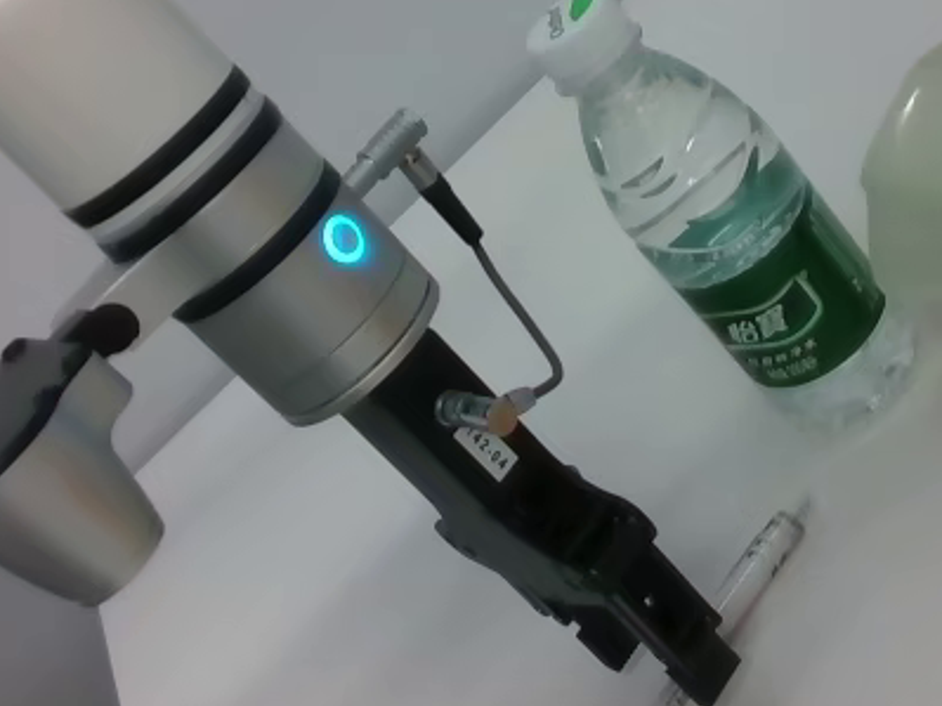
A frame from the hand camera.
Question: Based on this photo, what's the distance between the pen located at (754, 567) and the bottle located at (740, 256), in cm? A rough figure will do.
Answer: About 10 cm, straight-line.

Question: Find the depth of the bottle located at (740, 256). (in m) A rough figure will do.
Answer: It's roughly 0.46 m from the lens.

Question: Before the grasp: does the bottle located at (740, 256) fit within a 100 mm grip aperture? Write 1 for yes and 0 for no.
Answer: 1

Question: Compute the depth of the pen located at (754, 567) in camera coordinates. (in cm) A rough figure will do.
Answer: Estimated at 47 cm.

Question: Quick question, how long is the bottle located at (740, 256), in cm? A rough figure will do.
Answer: 18 cm, roughly.

